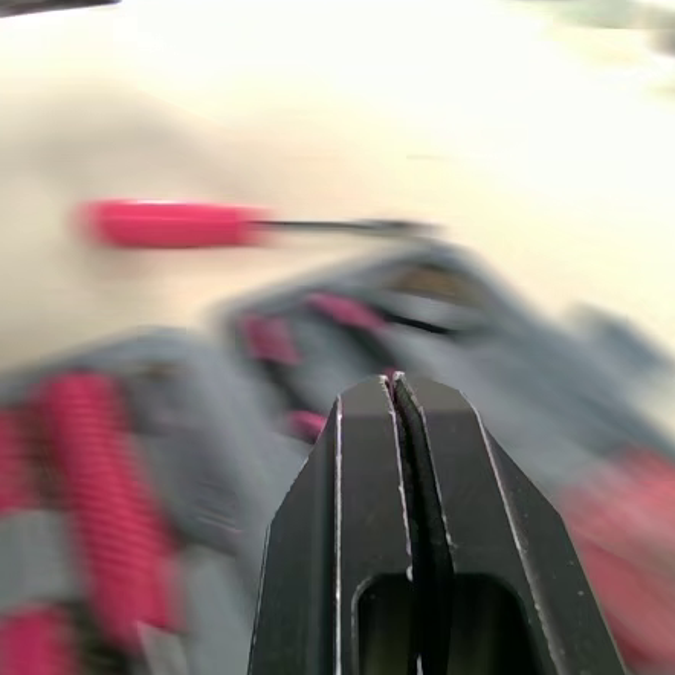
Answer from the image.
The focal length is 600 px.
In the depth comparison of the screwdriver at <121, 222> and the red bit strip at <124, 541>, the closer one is the red bit strip.
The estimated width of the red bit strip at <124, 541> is 1.0 inches.
